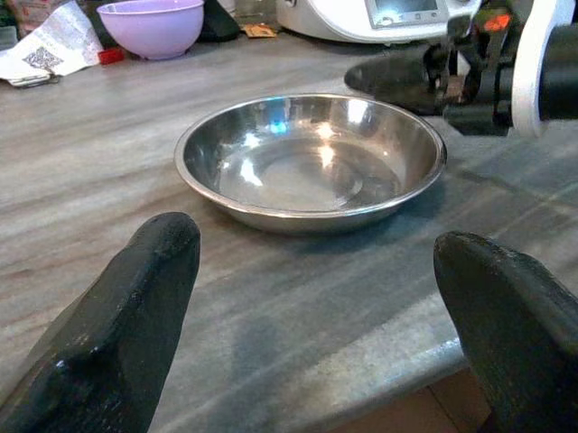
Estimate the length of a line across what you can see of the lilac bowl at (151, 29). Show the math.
Real size ≈ 11.8 cm
Edge pixels: (107, 29), (200, 29)
Size in pixels = 200 − 107 = 93 px
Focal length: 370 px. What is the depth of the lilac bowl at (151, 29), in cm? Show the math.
Depth = focal length × real size ÷ size in pixels = 370 × 11.8 ÷ 93 = 46.9 cm
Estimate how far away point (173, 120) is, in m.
0.322
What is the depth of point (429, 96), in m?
0.229
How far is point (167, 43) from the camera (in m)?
0.480
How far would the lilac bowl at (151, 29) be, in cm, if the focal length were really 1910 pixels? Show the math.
Depth = focal length × real size ÷ size in pixels = 1910 × 11.8 ÷ 93 = 242.3 cm
